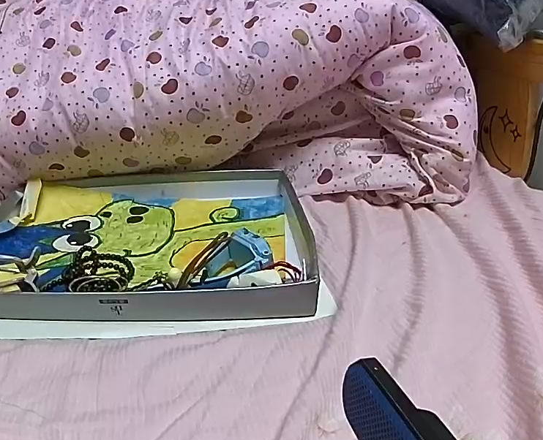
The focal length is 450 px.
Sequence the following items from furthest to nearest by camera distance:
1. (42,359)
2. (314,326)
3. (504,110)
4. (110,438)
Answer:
(504,110) > (314,326) > (42,359) > (110,438)

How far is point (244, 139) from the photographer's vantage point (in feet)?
1.741

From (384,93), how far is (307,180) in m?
0.146

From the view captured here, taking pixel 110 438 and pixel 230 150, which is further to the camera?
pixel 230 150

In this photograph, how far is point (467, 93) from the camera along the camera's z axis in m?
0.509

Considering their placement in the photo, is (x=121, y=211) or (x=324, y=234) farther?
(x=121, y=211)

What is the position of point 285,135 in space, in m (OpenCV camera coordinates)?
(0.020, -0.110, 0.586)

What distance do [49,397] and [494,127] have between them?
648 millimetres

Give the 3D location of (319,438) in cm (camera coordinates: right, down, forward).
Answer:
(3.4, 12.6, 24.1)

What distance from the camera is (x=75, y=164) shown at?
512 mm

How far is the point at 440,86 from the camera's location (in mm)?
499

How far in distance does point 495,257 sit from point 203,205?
34.1cm

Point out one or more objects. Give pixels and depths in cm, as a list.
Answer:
- shallow grey tray [127, 307]: 33.7 cm

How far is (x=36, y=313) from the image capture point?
0.335m

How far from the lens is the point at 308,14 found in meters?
0.477

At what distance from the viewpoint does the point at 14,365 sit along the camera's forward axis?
0.930ft

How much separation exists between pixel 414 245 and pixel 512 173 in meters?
0.269

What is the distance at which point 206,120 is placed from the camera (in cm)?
49.5
